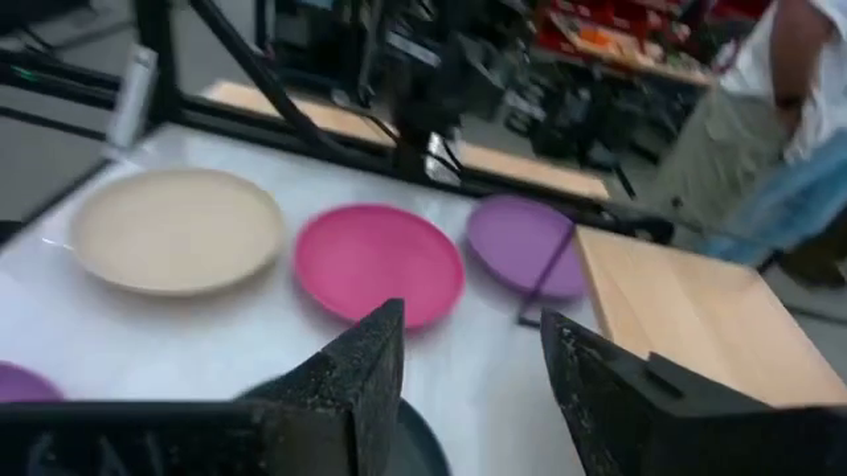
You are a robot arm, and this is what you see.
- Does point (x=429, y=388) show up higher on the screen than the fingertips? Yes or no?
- No.
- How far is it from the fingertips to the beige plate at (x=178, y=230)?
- That's about 0.442 m.
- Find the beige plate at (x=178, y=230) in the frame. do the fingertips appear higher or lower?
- The fingertips are lower in the frame.
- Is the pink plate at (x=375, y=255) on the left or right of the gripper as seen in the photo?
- Left, I think.
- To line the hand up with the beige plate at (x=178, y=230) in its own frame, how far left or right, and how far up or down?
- It's 0.275 m left and 0.094 m down.
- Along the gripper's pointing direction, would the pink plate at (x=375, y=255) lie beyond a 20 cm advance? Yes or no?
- Yes.
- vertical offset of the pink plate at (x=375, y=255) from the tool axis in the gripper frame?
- Go 0.137 m down.
